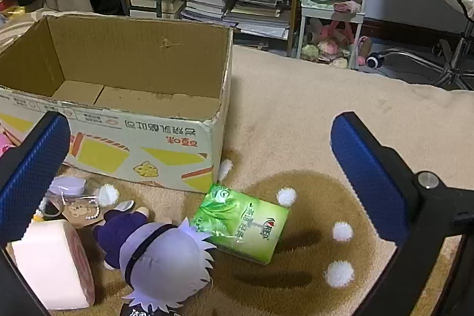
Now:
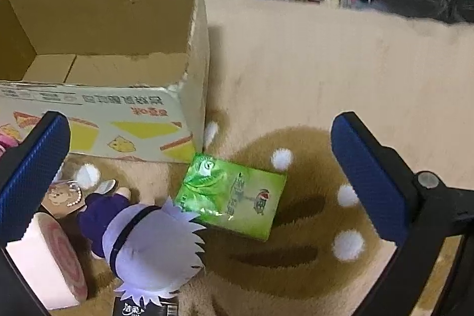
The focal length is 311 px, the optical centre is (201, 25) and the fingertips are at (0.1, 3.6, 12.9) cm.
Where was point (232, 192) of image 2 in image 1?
[243, 218]
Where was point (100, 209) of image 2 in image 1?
[119, 224]
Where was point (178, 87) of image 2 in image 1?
[212, 122]
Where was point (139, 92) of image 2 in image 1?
[177, 123]
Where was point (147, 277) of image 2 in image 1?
[159, 285]
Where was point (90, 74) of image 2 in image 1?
[118, 103]
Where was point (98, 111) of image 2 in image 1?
[134, 136]
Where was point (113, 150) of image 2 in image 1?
[136, 174]
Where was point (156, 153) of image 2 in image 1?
[177, 180]
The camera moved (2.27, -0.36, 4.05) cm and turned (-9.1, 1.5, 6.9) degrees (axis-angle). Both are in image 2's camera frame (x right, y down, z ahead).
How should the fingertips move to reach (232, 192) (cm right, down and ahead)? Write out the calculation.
Same point in image 1: (243, 218)
Lens distortion: too large to triangulate
Depth ≈ 20.6 cm
Right of the camera ≈ 2.3 cm
Down from the camera ≈ 12.4 cm
From the fingertips = (right, down, depth) - fingertips = (2.3, 12.4, 20.6) - (0.1, 3.6, 12.9) = (2.2, 8.8, 7.7) cm
If I closed now, would that point be between the fingertips? no
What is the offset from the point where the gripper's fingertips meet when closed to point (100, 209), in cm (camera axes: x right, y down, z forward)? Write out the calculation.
Same point in image 1: (119, 224)
Lens distortion: too large to triangulate
Depth ≈ 20.5 cm
Right of the camera ≈ -8.0 cm
Down from the camera ≈ 14.6 cm
From the fingertips = (right, down, depth) - fingertips = (-8.0, 14.6, 20.5) - (0.1, 3.6, 12.9) = (-8.1, 11.0, 7.6) cm
If I closed now, would that point be between the fingertips? no
